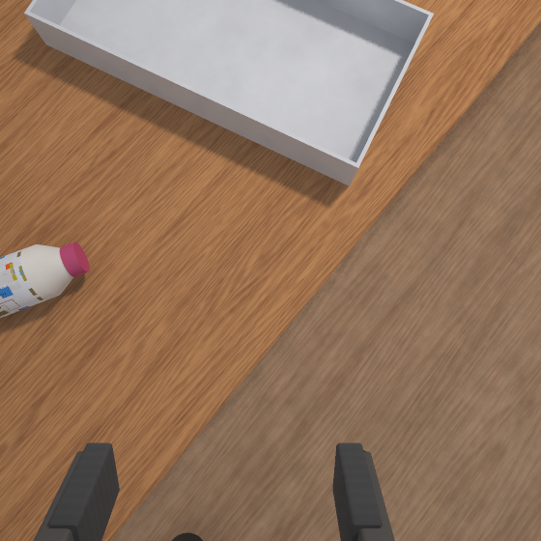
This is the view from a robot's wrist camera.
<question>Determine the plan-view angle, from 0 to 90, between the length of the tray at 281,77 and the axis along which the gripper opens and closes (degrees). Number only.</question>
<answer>26</answer>
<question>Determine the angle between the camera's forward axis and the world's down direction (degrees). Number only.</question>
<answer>11</answer>
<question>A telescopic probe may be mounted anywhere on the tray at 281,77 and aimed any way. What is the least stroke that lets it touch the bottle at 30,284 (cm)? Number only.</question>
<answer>18</answer>
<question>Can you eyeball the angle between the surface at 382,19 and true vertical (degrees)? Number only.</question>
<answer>0</answer>
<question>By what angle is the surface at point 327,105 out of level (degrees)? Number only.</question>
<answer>0</answer>
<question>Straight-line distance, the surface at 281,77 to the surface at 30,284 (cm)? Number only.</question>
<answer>32</answer>
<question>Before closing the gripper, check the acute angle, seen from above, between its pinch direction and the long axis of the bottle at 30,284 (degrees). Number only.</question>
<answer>22</answer>
